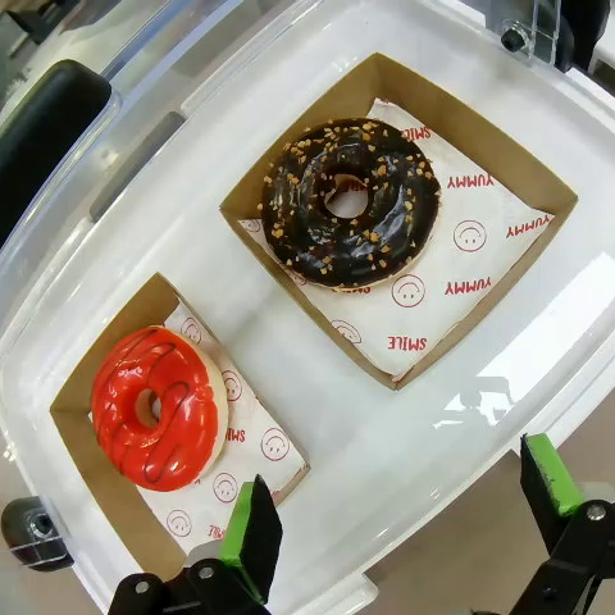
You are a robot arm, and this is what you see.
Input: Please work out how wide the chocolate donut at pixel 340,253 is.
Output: Something like 9.5 centimeters.
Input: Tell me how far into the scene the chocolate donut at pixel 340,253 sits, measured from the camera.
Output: 23.5 centimeters from the camera.
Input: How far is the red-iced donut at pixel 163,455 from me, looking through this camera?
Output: About 23.0 centimeters from the camera.
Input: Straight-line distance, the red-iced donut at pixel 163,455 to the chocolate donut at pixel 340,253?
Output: Straight line: 14.3 centimeters.
